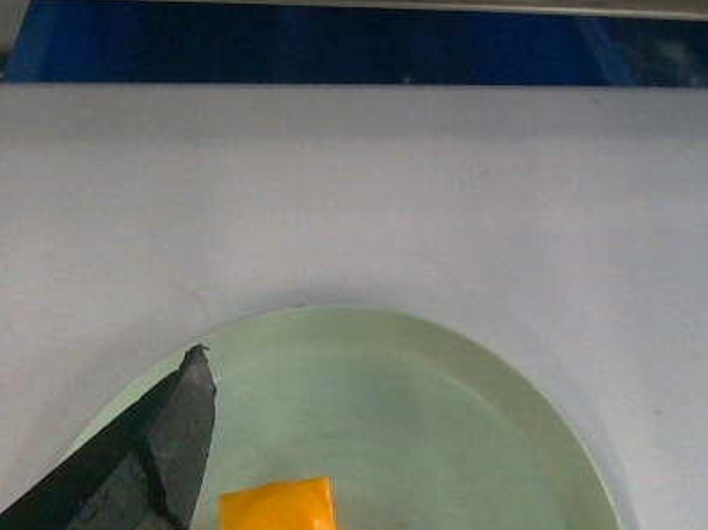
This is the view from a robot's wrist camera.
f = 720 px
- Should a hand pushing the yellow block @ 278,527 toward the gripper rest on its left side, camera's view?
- yes
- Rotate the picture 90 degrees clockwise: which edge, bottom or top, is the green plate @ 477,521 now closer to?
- bottom
